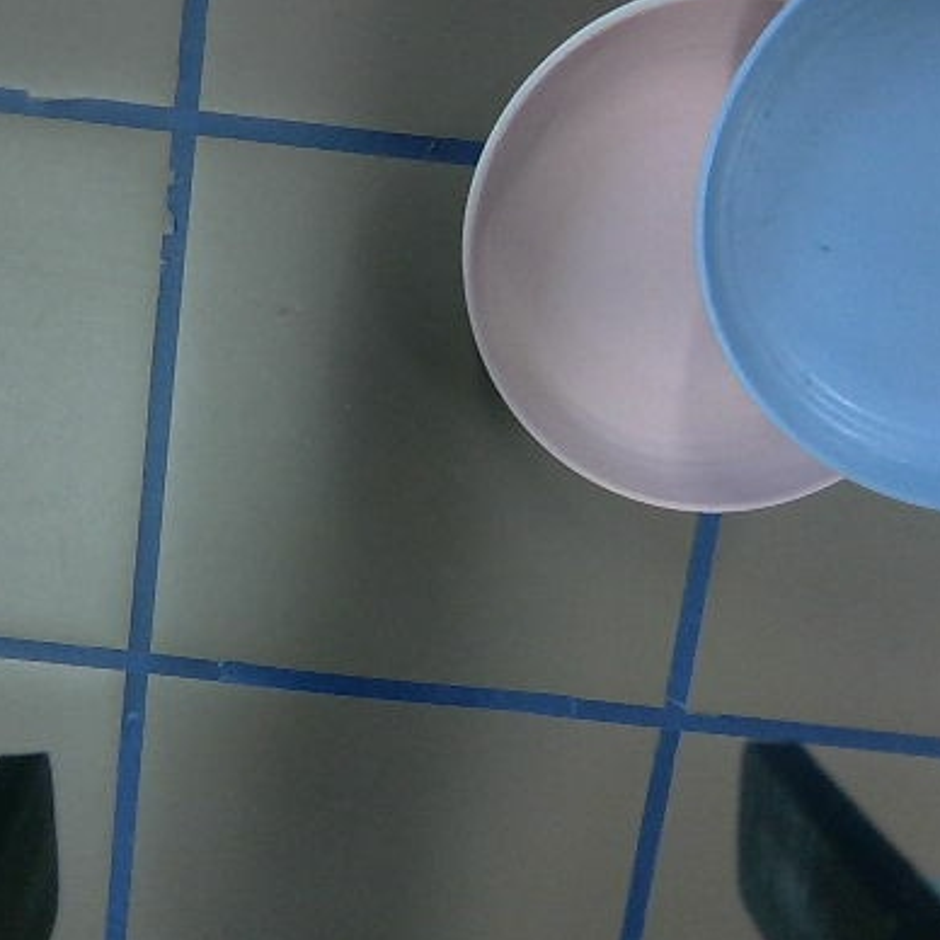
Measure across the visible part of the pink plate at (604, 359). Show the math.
True size ≈ 19.7 cm
Opposite edges: (618, 7), (660, 504)
Apparent size = √((660 − 618)² + (504 − 7)²) = 499 px
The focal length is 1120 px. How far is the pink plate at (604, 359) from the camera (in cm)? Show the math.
Distance from the camera = focal length × true size / apparent size = 1120 × 19.7 / 499 = 44.2 cm
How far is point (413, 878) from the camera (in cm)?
52.9
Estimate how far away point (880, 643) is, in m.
0.501
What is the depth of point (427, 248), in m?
0.469
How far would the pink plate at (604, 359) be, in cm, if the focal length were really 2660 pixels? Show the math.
Distance from the camera = focal length × true size / apparent size = 2660 × 19.7 / 499 = 105.0 cm
